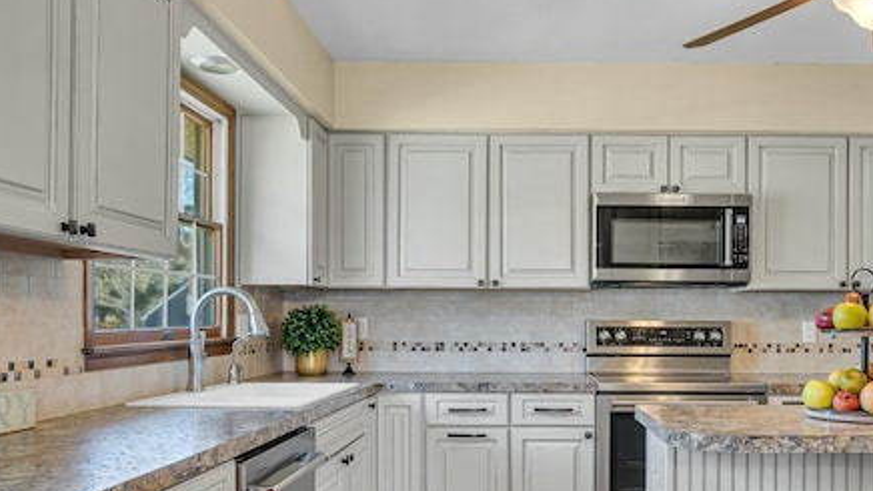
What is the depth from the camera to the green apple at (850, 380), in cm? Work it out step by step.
Edge pixels: (829, 374), (868, 380)
Real span across the view ≈ 10.4 cm
Span in pixels = √((868 - 829)² + (380 - 374)²) = 39 px
Focal length ≈ 740 px
Distance = focal length · real span / span in pixels = 740 · 10.4 / 39 = 197.3 cm
